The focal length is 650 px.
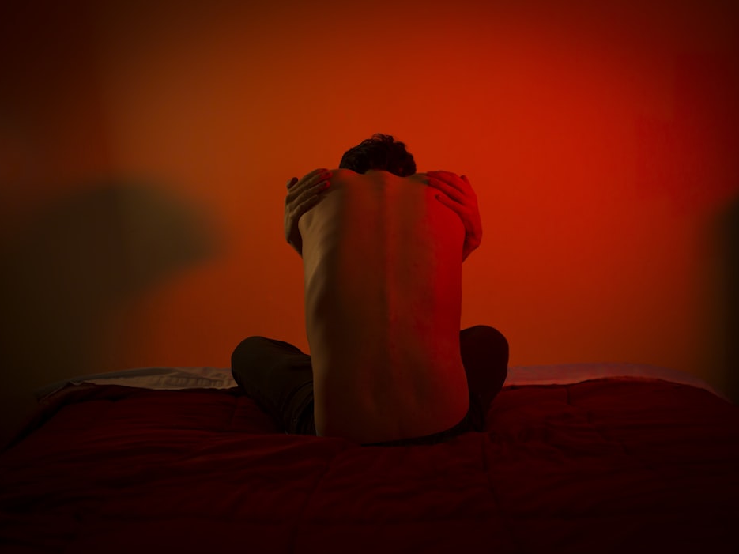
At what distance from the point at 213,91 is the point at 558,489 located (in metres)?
2.49

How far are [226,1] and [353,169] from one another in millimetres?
1790

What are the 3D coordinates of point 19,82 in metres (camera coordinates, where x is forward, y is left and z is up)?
(2.84, 1.51, 0.84)

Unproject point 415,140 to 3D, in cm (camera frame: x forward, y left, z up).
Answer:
(297, -21, 62)

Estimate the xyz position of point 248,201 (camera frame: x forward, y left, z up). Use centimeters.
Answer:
(304, 56, 35)

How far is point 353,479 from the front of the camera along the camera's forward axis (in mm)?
1099

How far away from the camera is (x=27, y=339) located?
9.43 ft

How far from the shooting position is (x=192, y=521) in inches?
36.9

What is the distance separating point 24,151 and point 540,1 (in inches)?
93.2

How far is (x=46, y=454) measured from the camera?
133 centimetres

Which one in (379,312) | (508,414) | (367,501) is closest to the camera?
(367,501)

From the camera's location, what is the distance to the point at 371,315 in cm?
128

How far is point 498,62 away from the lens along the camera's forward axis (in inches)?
115

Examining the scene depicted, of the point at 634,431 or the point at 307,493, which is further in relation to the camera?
the point at 634,431

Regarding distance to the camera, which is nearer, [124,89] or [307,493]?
[307,493]

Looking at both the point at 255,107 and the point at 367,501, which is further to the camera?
the point at 255,107

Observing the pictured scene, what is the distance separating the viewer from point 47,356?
2.92 m

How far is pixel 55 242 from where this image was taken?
2.93 m

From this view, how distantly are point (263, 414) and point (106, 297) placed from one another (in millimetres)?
1563

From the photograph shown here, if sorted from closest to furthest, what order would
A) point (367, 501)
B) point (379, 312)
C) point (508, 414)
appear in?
1. point (367, 501)
2. point (379, 312)
3. point (508, 414)

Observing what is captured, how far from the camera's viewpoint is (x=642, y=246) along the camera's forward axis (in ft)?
9.76

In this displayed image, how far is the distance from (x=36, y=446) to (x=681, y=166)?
8.95ft

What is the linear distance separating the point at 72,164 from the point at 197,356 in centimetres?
103
